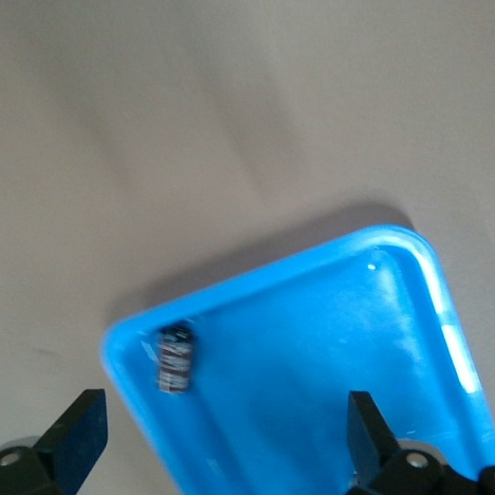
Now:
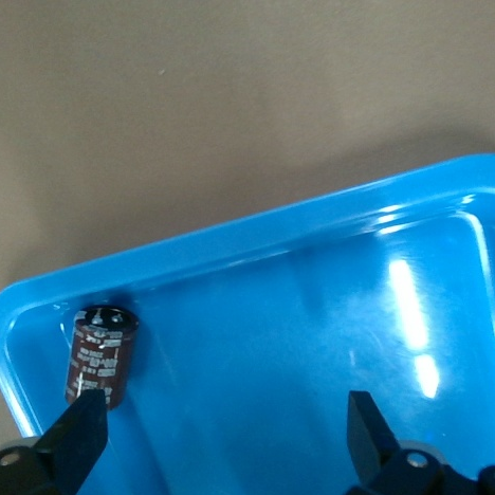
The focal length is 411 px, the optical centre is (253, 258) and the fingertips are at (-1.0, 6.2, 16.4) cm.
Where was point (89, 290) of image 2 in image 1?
[163, 321]
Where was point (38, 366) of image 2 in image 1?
[135, 369]
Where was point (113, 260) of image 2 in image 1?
[179, 304]
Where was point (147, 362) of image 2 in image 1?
[204, 360]
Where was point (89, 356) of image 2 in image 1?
[170, 360]
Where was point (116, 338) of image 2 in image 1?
[186, 347]
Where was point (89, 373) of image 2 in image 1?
[171, 370]
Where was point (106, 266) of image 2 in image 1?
[175, 308]
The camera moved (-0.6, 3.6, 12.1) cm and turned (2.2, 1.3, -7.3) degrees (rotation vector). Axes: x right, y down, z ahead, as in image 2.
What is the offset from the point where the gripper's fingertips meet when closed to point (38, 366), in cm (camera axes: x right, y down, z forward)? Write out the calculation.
Same point in image 1: (135, 369)
Lens distortion: small
Without the rotation = (135, 369) rotated by (-2.2, -1.3, 7.3) degrees = (109, 370)
Shift in x = 109 - 38 = 71 px
Pixels from centre = 109 - 253 = -144 px
Depth = (focal length * move right - pixels from centre * move ahead) / shift = (411 * (-0.6) - (-144) * 12.1) / 71 = (-246.6 - (-1742.4)) / 71 = 1495.8 / 71 = 21.1 cm
Right of the camera = (x - centre x) * depth / focal length = (38 - 253) * 21.1 / 411 = -11.0 cm
Down from the camera = (y - centre y) * depth / focal length = (366 - 258) * 21.1 / 411 = 5.5 cm
From the fingertips = (right, down, depth) - fingertips = (-11.0, 5.5, 21.1) - (-1.0, 6.2, 16.4) = (-10.0, -0.7, 4.7) cm
If I closed now, would that point be between the fingertips? no
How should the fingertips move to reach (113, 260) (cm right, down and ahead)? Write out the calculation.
Same point in image 1: (179, 304)
Lens distortion: small
Without the rotation = (179, 304) rotated by (-2.2, -1.3, 7.3) degrees = (163, 310)
Shift in x = 163 - 113 = 50 px
Pixels from centre = 163 - 253 = -90 px
Depth = (focal length * move right - pixels from centre * move ahead) / shift = (411 * (-0.6) - (-90) * 12.1) / 50 = (-246.6 - (-1089)) / 50 = 842.4 / 50 = 16.8 cm
Right of the camera = (x - centre x) * depth / focal length = (113 - 253) * 16.8 / 411 = -5.7 cm
Down from the camera = (y - centre y) * depth / focal length = (260 - 258) * 16.8 / 411 = 0.1 cm
From the fingertips = (right, down, depth) - fingertips = (-5.7, 0.1, 16.8) - (-1.0, 6.2, 16.4) = (-4.7, -6.1, 0.4) cm
If I closed now, would that point be between the fingertips? no
